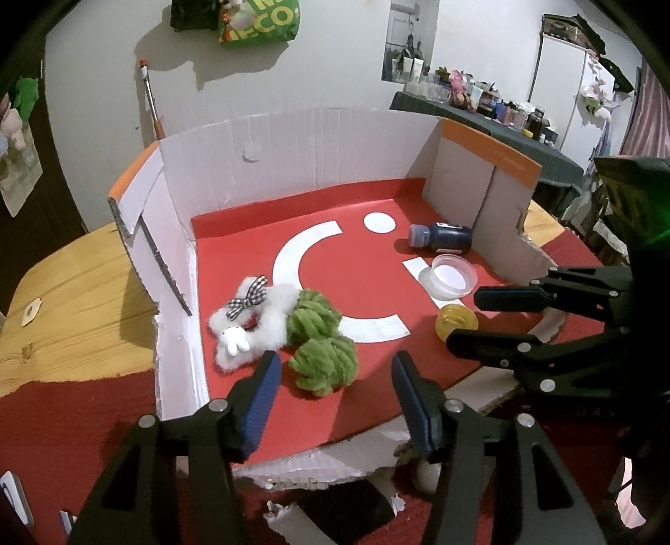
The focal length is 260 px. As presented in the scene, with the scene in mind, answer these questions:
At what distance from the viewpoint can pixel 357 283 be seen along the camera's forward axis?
0.200m

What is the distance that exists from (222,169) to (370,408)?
21.0cm

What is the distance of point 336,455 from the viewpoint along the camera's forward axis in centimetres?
10.3

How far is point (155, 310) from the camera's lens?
17.7 cm

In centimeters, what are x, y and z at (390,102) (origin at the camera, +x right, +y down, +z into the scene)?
(29.7, -101.8, 109.1)

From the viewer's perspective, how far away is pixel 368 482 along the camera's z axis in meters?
0.098

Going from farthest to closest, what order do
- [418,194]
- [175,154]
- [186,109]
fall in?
[186,109]
[418,194]
[175,154]

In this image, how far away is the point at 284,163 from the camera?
0.677ft

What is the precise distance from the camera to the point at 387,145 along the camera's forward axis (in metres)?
0.226

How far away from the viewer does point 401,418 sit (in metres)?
0.127

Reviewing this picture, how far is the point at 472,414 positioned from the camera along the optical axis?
6.7 cm

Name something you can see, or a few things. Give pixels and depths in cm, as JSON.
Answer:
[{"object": "white fluffy scrunchie", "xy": [247, 323], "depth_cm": 15.3}]

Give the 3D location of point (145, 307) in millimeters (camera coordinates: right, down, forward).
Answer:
(-164, 15, 178)

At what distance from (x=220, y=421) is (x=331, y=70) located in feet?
4.449

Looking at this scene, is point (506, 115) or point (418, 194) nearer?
point (418, 194)

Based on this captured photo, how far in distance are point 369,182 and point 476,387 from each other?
217 mm

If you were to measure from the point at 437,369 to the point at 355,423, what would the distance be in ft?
0.206

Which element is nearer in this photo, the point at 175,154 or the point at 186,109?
the point at 175,154
